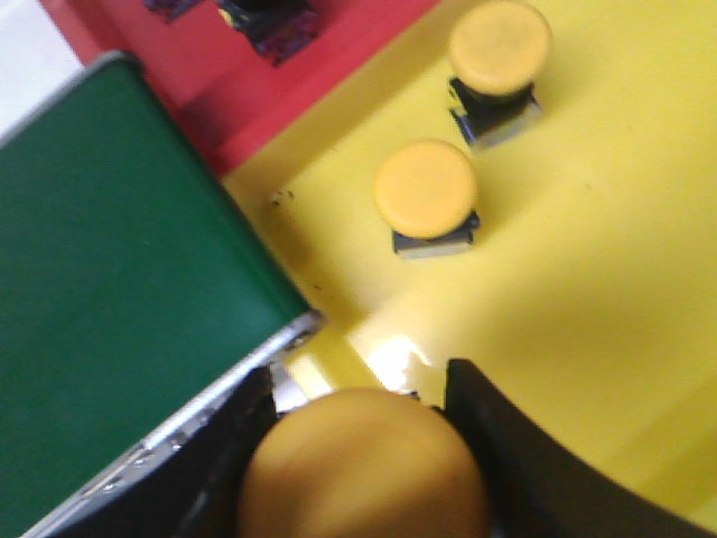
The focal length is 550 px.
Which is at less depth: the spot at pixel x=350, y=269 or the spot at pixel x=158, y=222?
spot at pixel x=158, y=222

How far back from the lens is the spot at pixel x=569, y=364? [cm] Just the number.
25.1

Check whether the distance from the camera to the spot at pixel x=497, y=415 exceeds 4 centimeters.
Yep.

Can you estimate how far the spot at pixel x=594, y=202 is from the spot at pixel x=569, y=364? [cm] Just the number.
7.7

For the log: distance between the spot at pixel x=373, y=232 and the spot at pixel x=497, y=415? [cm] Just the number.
19.2

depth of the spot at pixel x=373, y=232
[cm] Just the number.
27.8

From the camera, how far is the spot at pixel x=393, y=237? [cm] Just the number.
24.4

